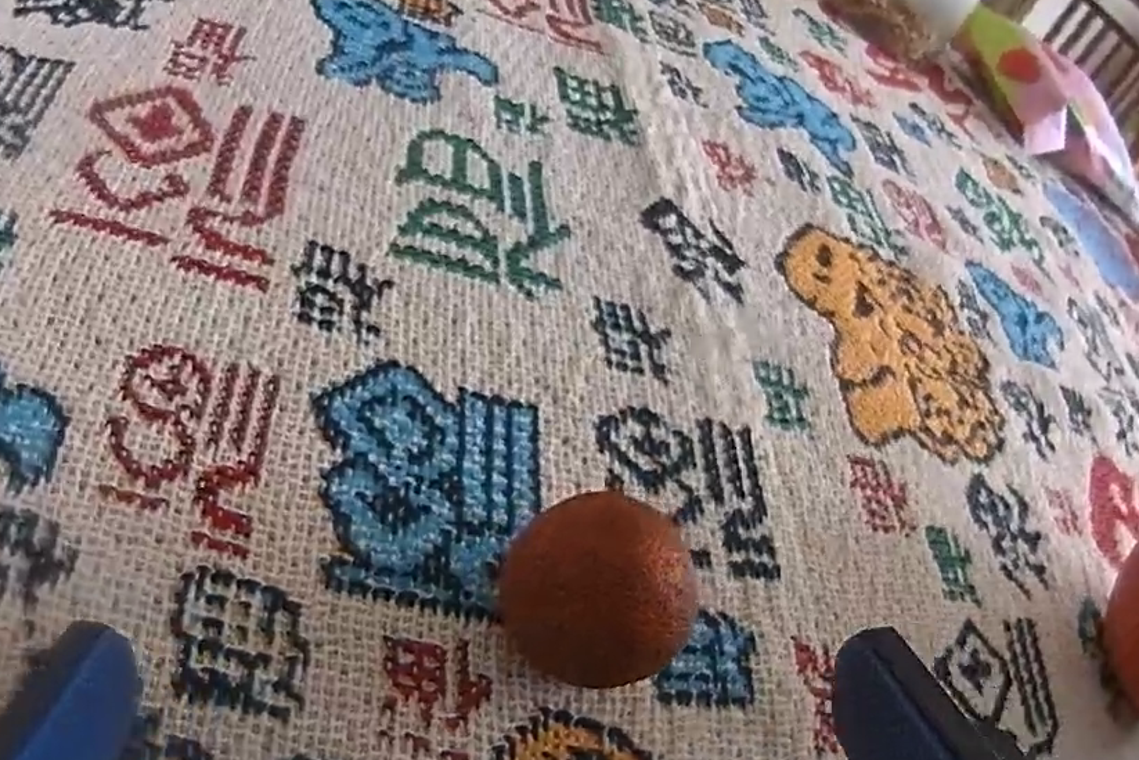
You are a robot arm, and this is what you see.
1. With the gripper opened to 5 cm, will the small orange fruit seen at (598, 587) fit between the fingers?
Yes.
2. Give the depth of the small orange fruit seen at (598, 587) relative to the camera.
12.2 cm.
